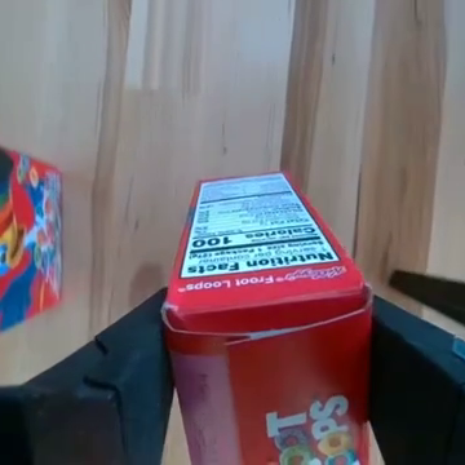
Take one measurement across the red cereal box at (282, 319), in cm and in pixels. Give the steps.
Actual span ≈ 4.1 cm
Endpoints: (164, 319), (371, 319)
Span in pixels = 371 − 164 = 207 px
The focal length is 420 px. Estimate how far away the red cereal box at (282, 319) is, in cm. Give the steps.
Distance = focal length × actual span ÷ span in pixels = 420 × 4.1 ÷ 207 = 8.3 cm
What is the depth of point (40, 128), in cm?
22.1
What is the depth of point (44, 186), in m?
0.20
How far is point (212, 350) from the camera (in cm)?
8.2
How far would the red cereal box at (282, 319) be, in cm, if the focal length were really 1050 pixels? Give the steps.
Distance = focal length × actual span ÷ span in pixels = 1050 × 4.1 ÷ 207 = 20.8 cm
